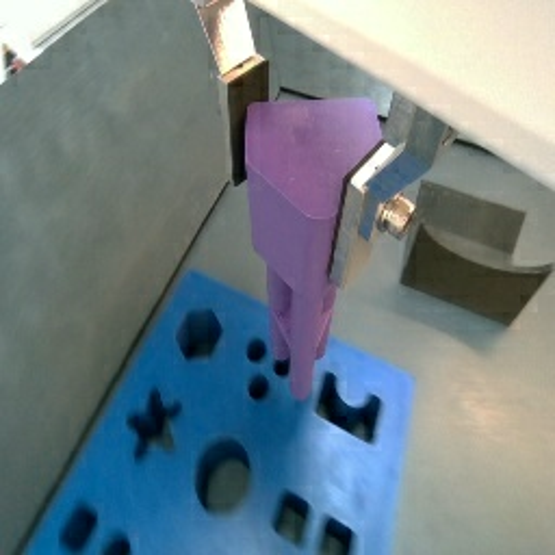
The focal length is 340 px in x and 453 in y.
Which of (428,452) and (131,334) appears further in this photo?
(131,334)

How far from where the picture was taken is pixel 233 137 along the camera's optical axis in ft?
0.486

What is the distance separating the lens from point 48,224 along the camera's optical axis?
31.4cm

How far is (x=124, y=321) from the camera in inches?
14.05

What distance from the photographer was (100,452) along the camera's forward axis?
26.8 centimetres

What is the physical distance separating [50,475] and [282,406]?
8.39 inches

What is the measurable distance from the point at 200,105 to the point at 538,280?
0.416 meters

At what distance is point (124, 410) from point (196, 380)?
61 millimetres

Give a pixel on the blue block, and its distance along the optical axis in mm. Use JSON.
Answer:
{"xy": [196, 445], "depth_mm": 268}

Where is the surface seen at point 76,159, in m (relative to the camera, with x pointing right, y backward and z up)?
(-0.194, -0.337, 0.091)

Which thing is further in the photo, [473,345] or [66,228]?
[473,345]

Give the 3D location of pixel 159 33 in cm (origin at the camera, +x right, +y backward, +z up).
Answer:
(-13.9, -41.8, 23.0)

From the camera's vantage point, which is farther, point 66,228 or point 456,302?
point 456,302

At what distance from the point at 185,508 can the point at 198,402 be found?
0.061 m

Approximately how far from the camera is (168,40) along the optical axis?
1.402 ft

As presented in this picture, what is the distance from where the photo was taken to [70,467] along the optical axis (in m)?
0.306

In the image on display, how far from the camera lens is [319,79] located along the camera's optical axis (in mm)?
565

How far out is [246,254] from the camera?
0.422 m
